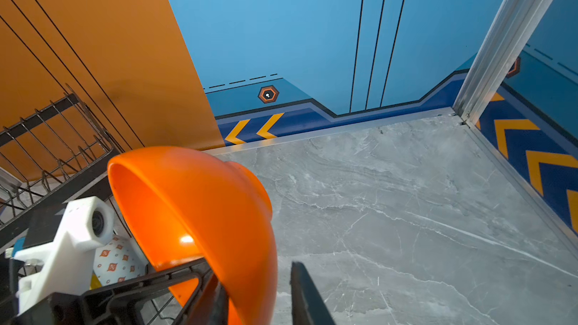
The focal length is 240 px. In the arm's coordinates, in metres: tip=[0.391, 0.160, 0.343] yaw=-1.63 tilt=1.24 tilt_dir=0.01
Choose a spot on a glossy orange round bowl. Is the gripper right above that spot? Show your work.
Glossy orange round bowl: pixel (193, 201)
Spot straight below the gripper: (257, 275)
Offset right in the picture ~ -0.018 m
Offset up in the picture ~ 0.017 m
Picture right, in the arm's axes = (cos(yaw), sin(yaw)) = (cos(-1.63), sin(-1.63)) = (-0.059, -0.998)
Picture up, in the arm's axes = (-sin(yaw), cos(yaw)) = (0.998, -0.059)
Move = offset right * picture right + offset up * picture up = -0.018 * (-0.059, -0.998) + 0.017 * (0.998, -0.059) = (0.018, 0.017) m
New position = tip + move = (0.391, 0.160) + (0.018, 0.017) = (0.409, 0.177) m
Distance to move = sqrt(0.018**2 + 0.017**2) = 0.025 m
Lined up (within 0.02 m)? 0.025 >= 0.02, so no
